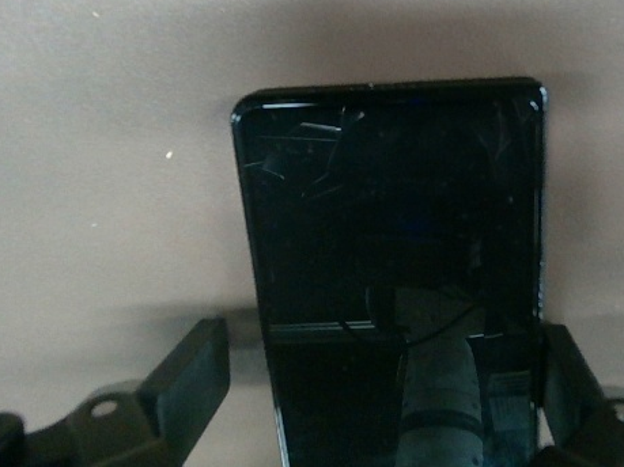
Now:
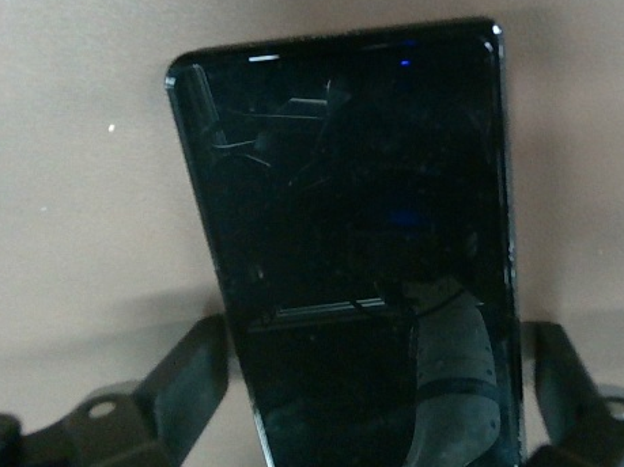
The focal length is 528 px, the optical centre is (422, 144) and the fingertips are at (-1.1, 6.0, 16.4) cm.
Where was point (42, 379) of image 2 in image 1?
[44, 380]
